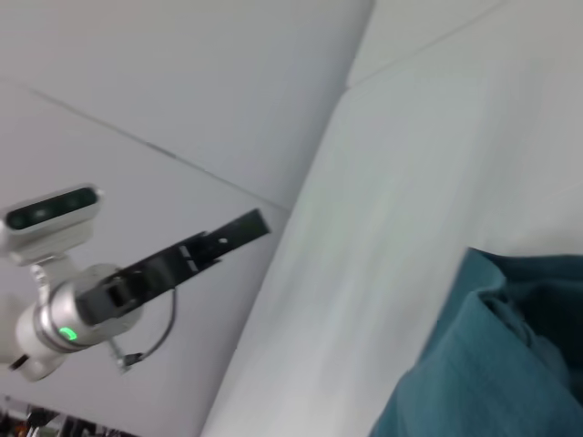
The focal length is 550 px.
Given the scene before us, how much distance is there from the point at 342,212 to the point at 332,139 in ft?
0.588

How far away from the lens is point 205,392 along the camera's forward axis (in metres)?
0.839

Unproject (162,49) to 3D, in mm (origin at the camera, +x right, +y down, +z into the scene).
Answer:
(-201, -257, 831)

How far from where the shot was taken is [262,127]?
2.914 ft

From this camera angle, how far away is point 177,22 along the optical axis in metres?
0.834

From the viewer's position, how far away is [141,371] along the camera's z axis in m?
0.814

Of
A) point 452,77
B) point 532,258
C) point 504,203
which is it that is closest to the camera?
point 532,258

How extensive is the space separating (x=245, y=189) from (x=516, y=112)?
519 millimetres

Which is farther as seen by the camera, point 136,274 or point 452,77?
point 452,77

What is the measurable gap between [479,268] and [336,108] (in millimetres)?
528

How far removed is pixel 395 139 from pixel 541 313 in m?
0.331

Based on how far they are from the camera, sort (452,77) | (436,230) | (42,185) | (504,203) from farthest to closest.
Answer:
(42,185) > (452,77) > (436,230) > (504,203)

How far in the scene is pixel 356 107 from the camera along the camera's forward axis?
2.554 ft

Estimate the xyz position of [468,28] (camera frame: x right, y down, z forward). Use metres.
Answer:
(0.175, -0.197, 0.569)

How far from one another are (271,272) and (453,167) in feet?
1.309

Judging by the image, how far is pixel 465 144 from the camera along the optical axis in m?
0.487

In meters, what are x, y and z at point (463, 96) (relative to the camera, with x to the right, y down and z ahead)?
(0.157, -0.118, 0.523)

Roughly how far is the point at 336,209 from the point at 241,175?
244mm

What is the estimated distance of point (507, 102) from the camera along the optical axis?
45.6 centimetres

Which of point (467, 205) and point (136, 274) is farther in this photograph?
point (467, 205)

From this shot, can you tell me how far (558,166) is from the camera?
37.4 cm

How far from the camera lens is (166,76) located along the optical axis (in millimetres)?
836

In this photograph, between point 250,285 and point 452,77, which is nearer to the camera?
point 452,77
